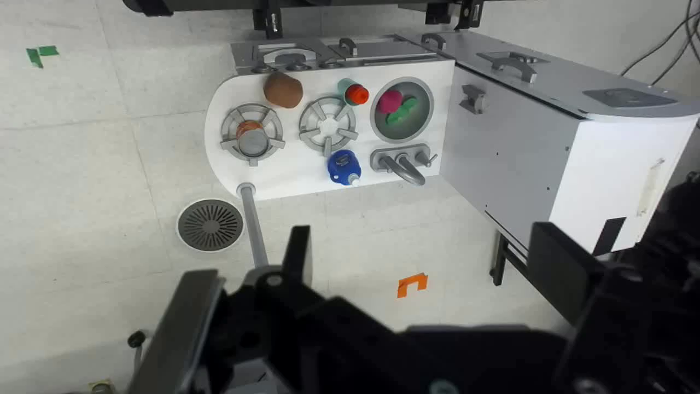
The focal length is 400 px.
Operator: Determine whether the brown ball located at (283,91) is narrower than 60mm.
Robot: Nope.
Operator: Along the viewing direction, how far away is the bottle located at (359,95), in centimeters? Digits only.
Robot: 87.1
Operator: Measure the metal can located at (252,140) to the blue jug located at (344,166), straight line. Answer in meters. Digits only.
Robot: 0.232
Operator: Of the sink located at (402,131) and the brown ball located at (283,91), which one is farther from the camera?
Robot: sink
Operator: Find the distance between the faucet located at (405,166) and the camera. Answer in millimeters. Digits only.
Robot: 994
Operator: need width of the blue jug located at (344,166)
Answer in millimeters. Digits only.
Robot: 76
